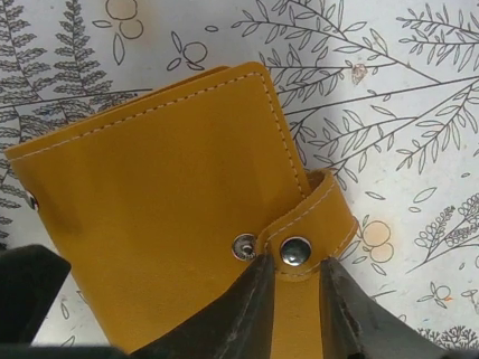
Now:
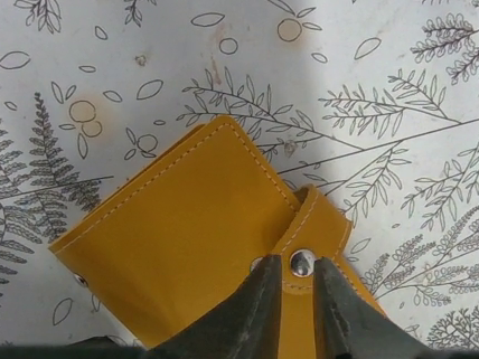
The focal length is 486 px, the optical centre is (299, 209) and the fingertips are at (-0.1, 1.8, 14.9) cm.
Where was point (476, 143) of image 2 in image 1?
out of view
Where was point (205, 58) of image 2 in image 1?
out of view
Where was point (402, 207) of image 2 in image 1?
[475, 154]
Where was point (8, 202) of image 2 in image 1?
[25, 111]
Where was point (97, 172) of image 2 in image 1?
[134, 83]
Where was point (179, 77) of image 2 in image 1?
out of view
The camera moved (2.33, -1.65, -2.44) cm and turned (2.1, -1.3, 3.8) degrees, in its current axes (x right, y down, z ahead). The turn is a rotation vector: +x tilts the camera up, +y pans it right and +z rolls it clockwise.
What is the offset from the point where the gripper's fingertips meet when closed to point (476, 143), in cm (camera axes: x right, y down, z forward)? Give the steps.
Match in image 1: out of view, so can't triangulate
Estimated depth ≈ 19.3 cm
Right of the camera = (x - centre x) * depth / focal length = (476 - 299) * 19.3 / 486 = 7.0 cm
Down from the camera = (y - centre y) * depth / focal length = (143 - 209) * 19.3 / 486 = -2.6 cm
Offset = (right, down, depth) - fingertips = (7.0, -2.6, 19.3) - (-0.1, 1.8, 14.9) = (7.1, -4.4, 4.4) cm
Would closing now pinch that exact spot? no
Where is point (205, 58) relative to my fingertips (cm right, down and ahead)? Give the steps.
Match in image 1: out of view, so can't triangulate
Estimated depth ≈ 17.1 cm
Right of the camera = (x - centre x) * depth / focal length = (205 - 299) * 17.1 / 486 = -3.3 cm
Down from the camera = (y - centre y) * depth / focal length = (58 - 209) * 17.1 / 486 = -5.3 cm
Offset = (right, down, depth) - fingertips = (-3.3, -5.3, 17.1) - (-0.1, 1.8, 14.9) = (-3.2, -7.1, 2.2) cm
Would closing now pinch that exact spot? no
